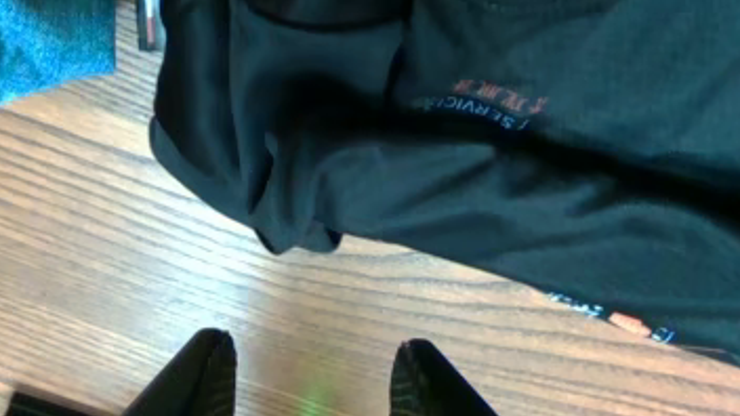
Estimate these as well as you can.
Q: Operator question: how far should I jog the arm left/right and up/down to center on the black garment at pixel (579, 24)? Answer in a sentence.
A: Aligning the claw with the black garment at pixel (579, 24) in the end effector's frame takes 6.1 centimetres right and 2.3 centimetres up.
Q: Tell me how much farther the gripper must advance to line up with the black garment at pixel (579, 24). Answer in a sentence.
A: The approach-axis offset between the TCP and the black garment at pixel (579, 24) is 8.1 centimetres.
